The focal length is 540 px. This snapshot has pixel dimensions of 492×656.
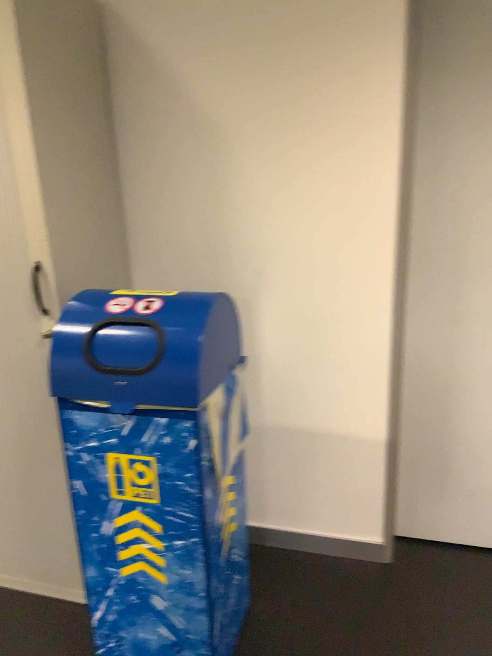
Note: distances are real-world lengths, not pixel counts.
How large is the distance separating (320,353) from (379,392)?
23 centimetres

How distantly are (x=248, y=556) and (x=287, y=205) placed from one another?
126cm

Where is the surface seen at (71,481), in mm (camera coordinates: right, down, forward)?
(-447, 416, 1405)

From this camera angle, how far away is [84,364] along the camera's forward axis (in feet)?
4.23

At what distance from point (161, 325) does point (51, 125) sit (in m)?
0.63

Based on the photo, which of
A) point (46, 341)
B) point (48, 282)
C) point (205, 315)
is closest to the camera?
point (205, 315)

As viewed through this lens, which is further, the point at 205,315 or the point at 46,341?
the point at 46,341

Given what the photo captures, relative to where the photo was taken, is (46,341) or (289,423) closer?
(46,341)

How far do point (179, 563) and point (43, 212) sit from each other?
974mm

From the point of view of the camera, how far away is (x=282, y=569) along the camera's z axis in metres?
1.95

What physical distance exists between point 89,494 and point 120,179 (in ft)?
3.30

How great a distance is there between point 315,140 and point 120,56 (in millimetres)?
670

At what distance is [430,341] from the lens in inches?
72.0

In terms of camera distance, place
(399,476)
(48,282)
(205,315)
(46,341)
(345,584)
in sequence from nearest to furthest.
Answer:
(205,315) → (48,282) → (46,341) → (345,584) → (399,476)

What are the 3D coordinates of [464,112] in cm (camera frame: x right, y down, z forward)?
(65, -61, 161)

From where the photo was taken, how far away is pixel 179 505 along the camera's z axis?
132 cm

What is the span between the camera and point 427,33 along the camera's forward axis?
60.9 inches

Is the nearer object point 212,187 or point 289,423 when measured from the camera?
point 212,187

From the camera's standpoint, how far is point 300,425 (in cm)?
190

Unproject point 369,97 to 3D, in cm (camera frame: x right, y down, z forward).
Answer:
(35, -63, 154)

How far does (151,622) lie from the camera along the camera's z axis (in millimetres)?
1469

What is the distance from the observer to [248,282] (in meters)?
1.80

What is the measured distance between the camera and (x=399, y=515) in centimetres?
206
